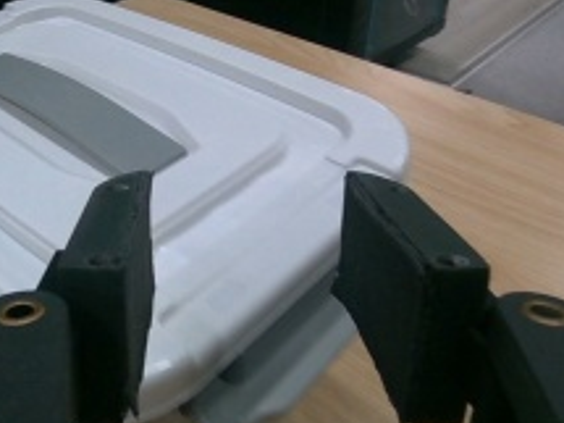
- Estimate the distance between the camera and the spot at pixel (295, 51). Tell me briefly.
- 22.1 inches.
- Depth-wise, the spot at pixel (119, 290) or the spot at pixel (297, 151): which comes first? Tell me briefly.
- Should be the spot at pixel (119, 290).
- Along the viewing direction, how far away is the spot at pixel (292, 232)? Tell me briefly.
- Looks like 6.8 inches.
- Find the distance between the spot at pixel (478, 158) and the spot at pixel (297, 151). Tell me briefly.
- It comes to 10.1 inches.
- Do you think the spot at pixel (386, 200) or the spot at pixel (478, 158) is closer to the camera? Tell me briefly.
- The spot at pixel (386, 200) is closest.
